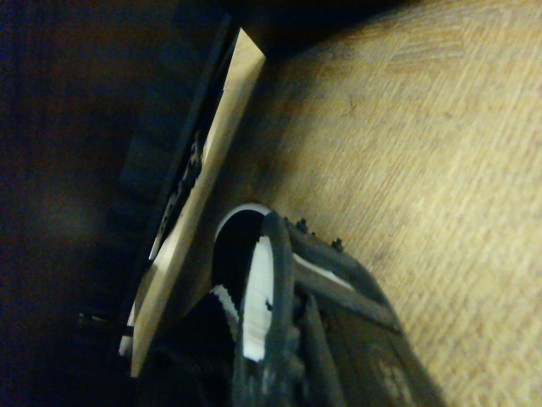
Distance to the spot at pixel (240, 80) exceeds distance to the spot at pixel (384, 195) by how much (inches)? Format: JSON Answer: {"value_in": 8.8}
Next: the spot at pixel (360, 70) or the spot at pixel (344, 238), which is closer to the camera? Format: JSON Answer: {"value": "spot at pixel (344, 238)"}
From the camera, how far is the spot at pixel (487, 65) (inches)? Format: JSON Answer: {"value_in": 2.7}
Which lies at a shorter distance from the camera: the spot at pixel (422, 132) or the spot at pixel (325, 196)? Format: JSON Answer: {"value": "spot at pixel (422, 132)"}
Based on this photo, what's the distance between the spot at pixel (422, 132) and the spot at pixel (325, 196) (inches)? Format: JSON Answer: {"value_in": 1.7}
